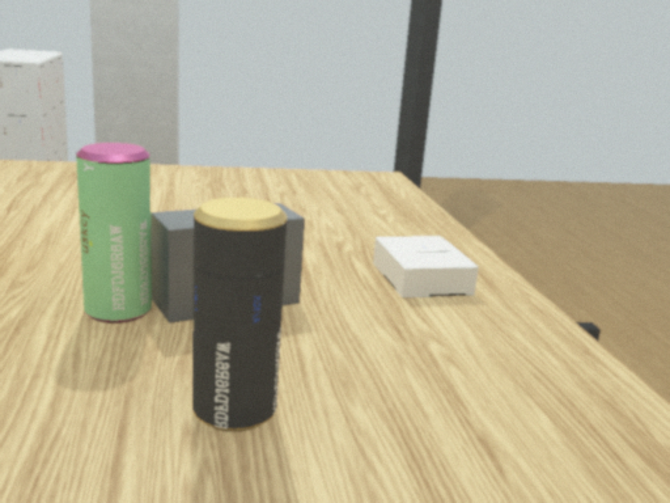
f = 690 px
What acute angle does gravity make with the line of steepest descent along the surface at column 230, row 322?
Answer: 0 deg
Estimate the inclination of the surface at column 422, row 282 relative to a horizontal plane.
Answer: 90 deg
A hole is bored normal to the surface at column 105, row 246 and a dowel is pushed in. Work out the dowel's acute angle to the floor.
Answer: 0 deg
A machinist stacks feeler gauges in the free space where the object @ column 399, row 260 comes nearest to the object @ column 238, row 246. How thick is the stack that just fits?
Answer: 21.3 cm
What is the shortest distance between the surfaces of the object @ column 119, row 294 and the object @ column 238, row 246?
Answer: 12.3 cm
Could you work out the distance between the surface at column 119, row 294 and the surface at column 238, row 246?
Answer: 19.7 cm
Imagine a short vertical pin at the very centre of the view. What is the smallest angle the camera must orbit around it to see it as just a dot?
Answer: 71 deg
